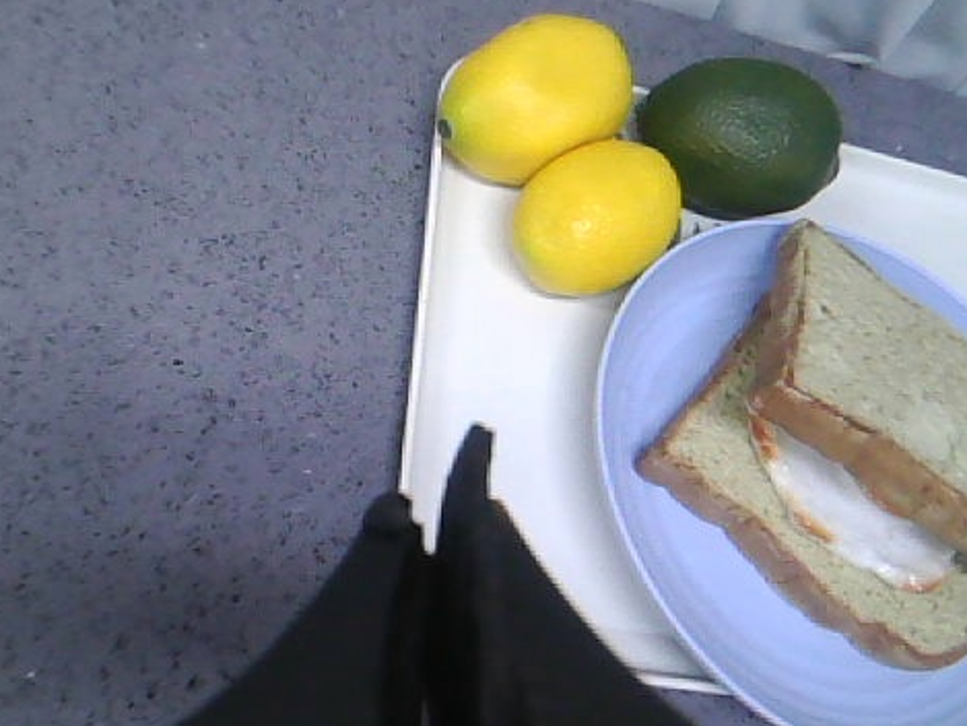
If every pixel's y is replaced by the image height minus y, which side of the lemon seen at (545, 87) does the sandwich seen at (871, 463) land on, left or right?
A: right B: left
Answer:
A
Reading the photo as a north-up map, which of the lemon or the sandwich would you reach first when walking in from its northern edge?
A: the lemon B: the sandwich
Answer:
A
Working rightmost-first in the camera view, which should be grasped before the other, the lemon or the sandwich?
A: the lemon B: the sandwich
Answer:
B
